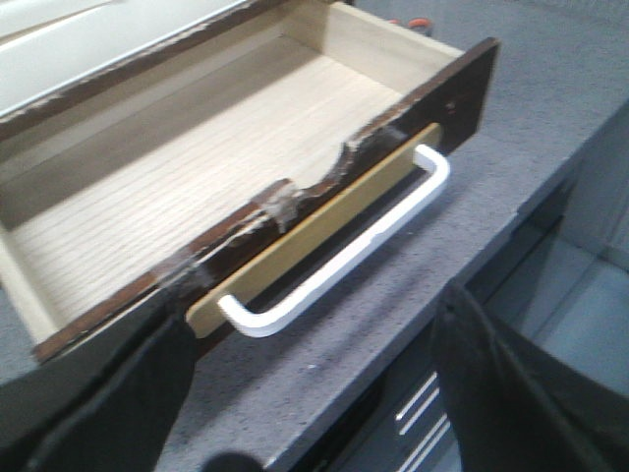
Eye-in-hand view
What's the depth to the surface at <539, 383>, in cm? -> 7.4 cm from the camera.
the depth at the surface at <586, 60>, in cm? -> That's 60.0 cm.
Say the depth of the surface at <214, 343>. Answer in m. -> The surface at <214, 343> sits about 0.269 m away.
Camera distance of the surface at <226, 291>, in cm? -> 24.5 cm.
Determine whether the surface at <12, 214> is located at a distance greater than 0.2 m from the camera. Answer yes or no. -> yes
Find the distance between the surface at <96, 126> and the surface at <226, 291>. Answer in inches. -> That's roughly 9.2 in.
